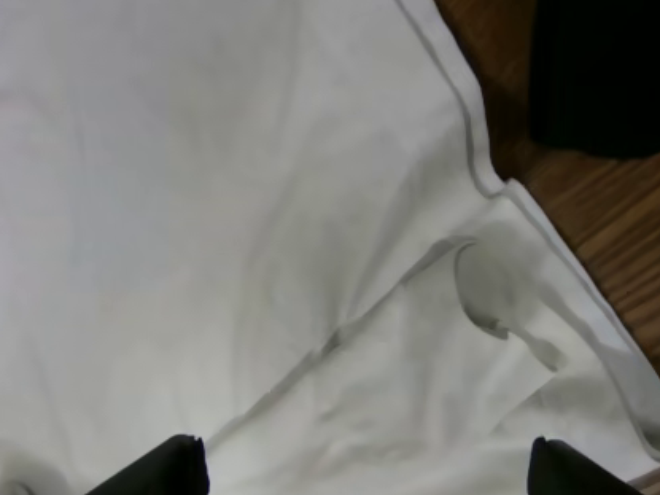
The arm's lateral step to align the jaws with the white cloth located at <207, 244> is 0.072 metres to the left.
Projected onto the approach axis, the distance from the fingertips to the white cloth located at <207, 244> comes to 0.143 metres.
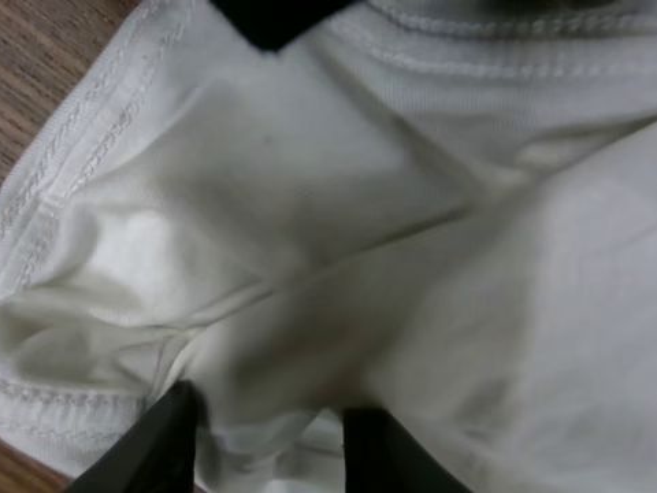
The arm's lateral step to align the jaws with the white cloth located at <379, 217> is 0.021 metres to the right.
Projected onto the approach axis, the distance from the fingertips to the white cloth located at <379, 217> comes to 0.008 metres.
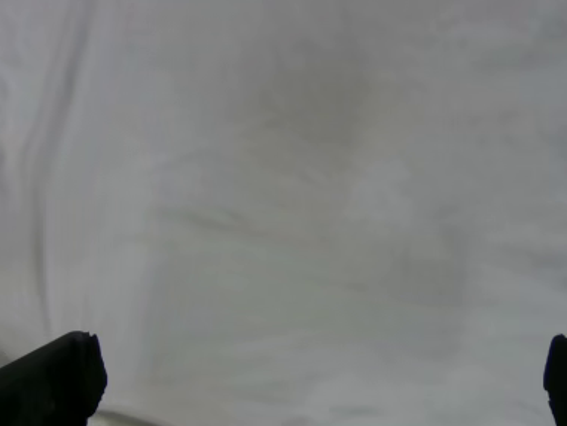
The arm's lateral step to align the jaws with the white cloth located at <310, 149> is 0.007 metres to the left.
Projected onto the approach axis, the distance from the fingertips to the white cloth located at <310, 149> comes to 0.137 metres.
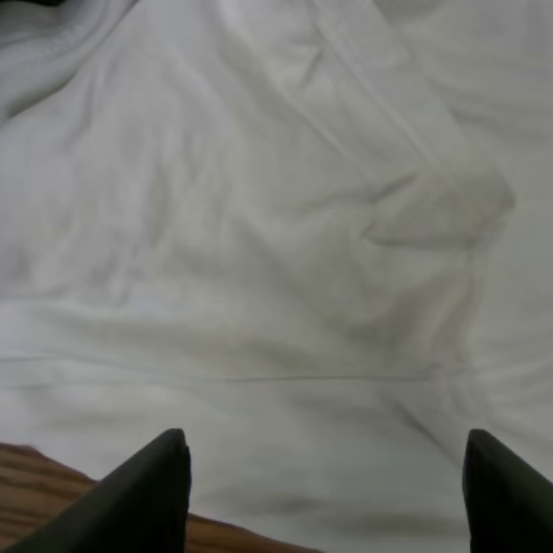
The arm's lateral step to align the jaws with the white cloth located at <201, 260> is 0.049 metres to the left.
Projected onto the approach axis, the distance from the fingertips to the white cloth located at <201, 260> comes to 0.104 metres.
